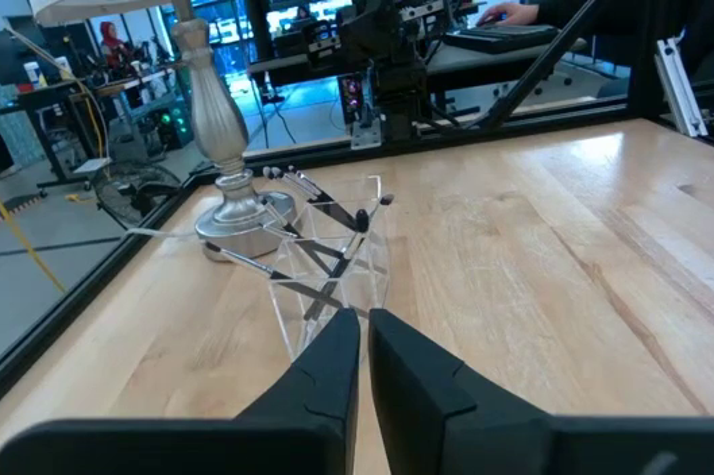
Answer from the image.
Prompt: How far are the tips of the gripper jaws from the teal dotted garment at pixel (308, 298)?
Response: There isn't a teal dotted garment in this view.

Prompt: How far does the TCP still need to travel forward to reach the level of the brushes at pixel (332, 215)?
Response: Something like 27.7 cm.

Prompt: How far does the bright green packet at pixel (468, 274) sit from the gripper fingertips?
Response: The camera can't see the bright green packet from here.

